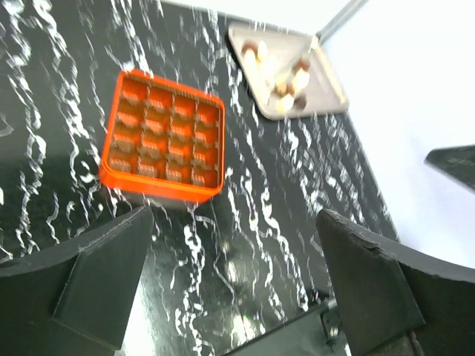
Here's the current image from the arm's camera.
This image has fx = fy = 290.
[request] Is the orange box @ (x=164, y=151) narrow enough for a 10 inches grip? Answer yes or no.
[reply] yes
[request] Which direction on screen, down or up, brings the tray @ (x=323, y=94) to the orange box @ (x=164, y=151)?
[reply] down
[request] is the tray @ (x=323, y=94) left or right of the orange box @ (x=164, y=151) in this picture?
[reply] right
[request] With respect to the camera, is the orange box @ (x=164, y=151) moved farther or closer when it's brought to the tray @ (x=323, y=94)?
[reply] farther
